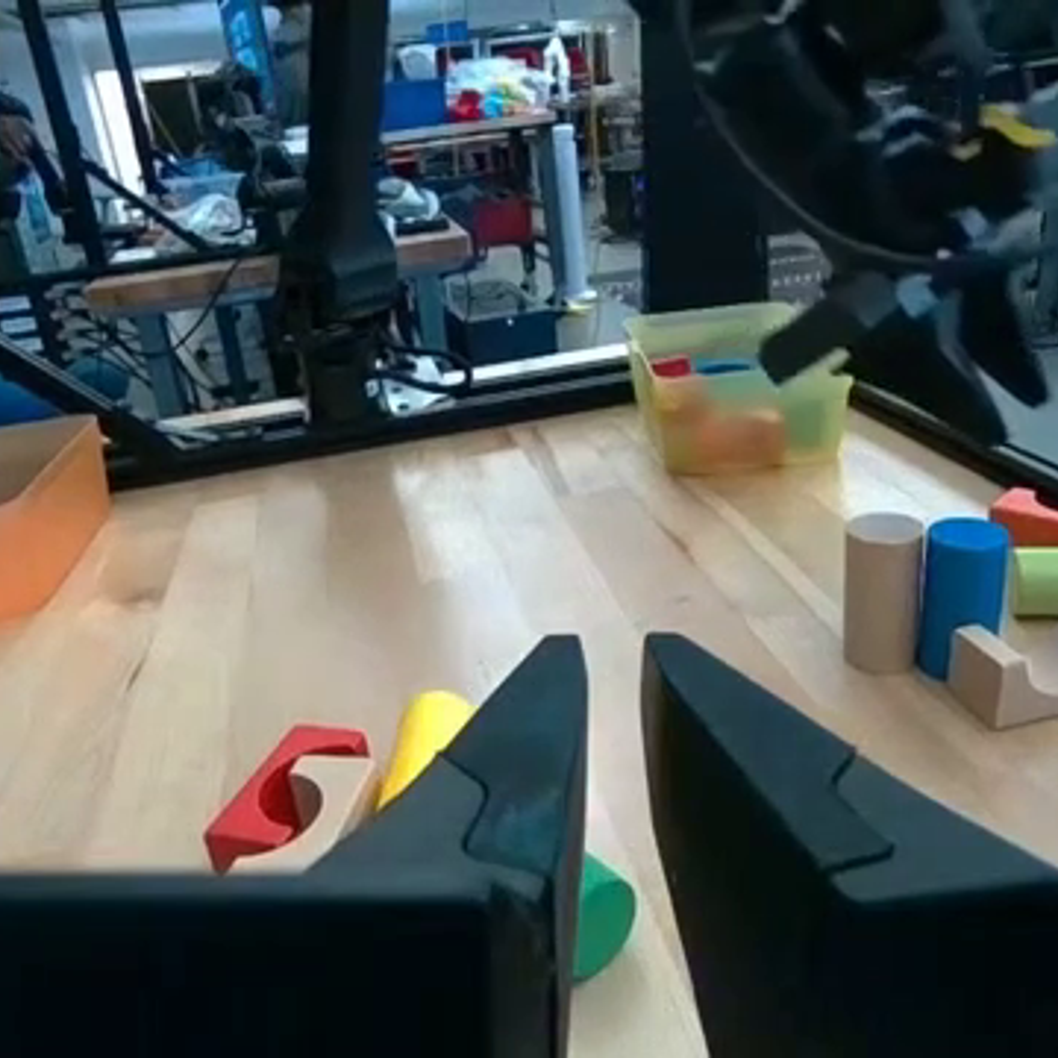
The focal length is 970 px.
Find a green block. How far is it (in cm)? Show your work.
Location: (609, 900)
Endpoints: (602, 967), (610, 867)
Size in pixels = √((610 − 602)² + (967 − 867)²) = 100 px
Actual size ≈ 2.9 cm
Distance from the camera = focal length × actual size / size in pixels = 970 × 2.9 / 100 = 28.1 cm
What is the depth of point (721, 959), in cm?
7.9
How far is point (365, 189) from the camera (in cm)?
66.0
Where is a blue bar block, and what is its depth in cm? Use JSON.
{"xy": [968, 542], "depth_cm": 36.6}
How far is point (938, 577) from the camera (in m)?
0.37
